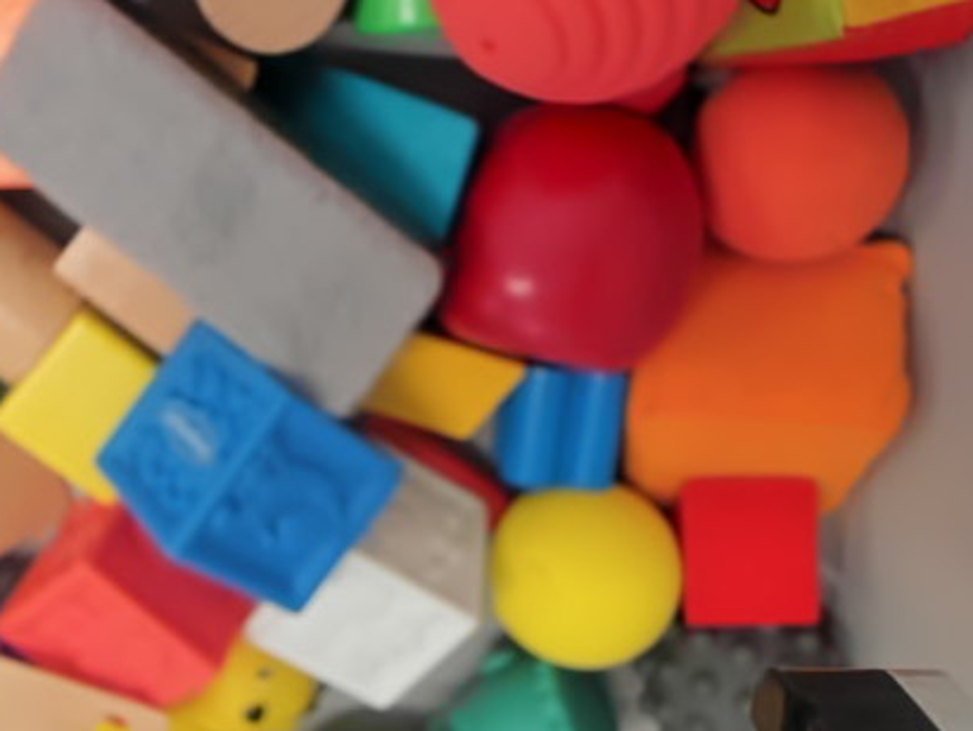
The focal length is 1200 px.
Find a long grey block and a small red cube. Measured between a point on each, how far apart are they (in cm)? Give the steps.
Long grey block: pixel (205, 195), depth ~ 31.1 cm
Small red cube: pixel (746, 551), depth ~ 38.5 cm
Gap in the image plane ~ 19.4 cm
Depth gap = 38.5 - 31.1 = 7.4 cm
Straight-line distance = sqrt(gap in the image plane**2 + depth gap**2) = sqrt(19.4**2 + 7.4**2) = 20.8 cm
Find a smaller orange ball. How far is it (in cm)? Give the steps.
Pixel: (803, 164)
Opposite edges: (698, 164), (907, 164)
Apparent span = 907 - 698 = 209 px
True span ~ 5.6 cm
Distance from the camera = focal length * true span / apparent span = 1200 * 5.6 / 209 = 32.2 cm
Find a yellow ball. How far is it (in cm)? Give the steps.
Pixel: (584, 573)
Opposite edges: (492, 583), (682, 576)
Apparent span = sqrt((682 - 492)**2 + (583 - 576)**2) = 190 px
True span ~ 6.0 cm
Distance from the camera = focal length * true span / apparent span = 1200 * 6.0 / 190 = 37.9 cm
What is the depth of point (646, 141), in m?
0.33
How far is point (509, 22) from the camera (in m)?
0.27
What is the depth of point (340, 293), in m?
0.31
